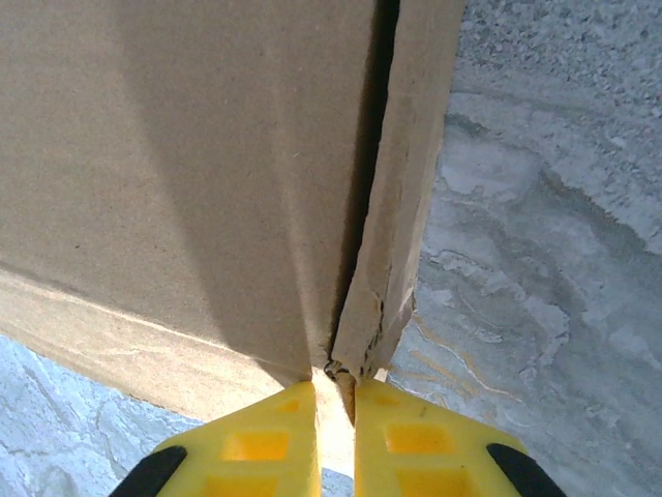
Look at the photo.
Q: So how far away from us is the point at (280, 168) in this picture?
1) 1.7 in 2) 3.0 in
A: 2
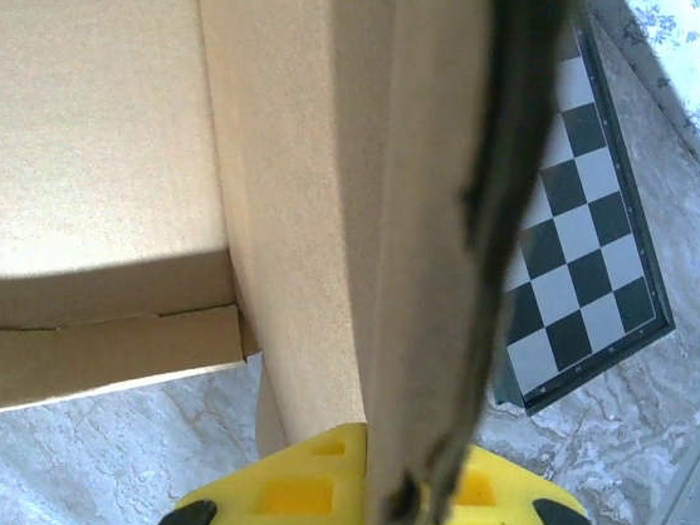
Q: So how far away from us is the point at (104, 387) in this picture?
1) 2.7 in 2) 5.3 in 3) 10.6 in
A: 3
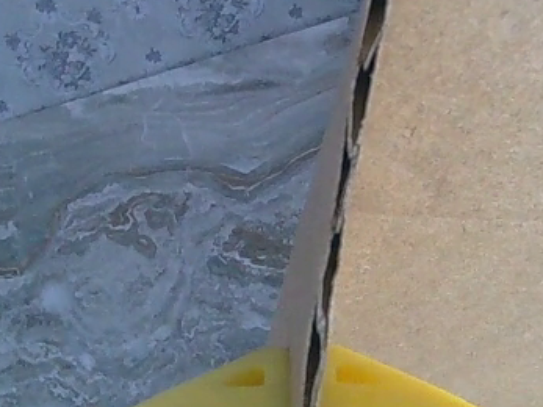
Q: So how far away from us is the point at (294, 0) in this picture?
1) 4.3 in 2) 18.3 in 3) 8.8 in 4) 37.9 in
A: 2
